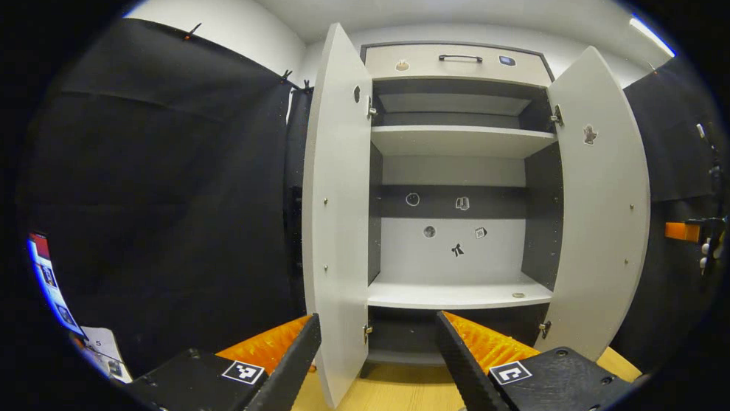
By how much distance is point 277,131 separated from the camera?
1047 mm

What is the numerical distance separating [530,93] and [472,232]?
502mm

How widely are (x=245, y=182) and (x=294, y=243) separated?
416 millimetres

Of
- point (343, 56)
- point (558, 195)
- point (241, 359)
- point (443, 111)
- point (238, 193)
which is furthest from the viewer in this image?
point (238, 193)

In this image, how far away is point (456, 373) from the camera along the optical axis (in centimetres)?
8.7

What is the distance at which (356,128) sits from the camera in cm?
41.1

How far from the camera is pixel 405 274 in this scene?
2.295 feet

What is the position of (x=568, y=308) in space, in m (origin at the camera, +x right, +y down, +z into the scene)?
(0.406, 0.234, 0.295)

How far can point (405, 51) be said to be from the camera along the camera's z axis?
1.580ft

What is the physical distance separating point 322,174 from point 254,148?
2.676 feet

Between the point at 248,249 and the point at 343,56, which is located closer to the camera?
the point at 343,56

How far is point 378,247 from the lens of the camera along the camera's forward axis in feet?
2.227

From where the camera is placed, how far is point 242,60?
2.485 feet

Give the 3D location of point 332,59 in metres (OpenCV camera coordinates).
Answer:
(-0.052, -0.247, 0.286)

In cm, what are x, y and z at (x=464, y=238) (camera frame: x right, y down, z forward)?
(30.7, 11.6, 67.2)

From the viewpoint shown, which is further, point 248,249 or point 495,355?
point 248,249

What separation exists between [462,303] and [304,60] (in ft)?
6.598

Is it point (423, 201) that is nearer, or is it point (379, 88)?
point (379, 88)

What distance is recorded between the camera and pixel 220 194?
793 mm

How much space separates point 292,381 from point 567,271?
527 millimetres

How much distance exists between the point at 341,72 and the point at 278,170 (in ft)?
2.746

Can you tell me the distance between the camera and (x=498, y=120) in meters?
0.640

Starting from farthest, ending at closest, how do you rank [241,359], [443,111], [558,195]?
1. [443,111]
2. [558,195]
3. [241,359]
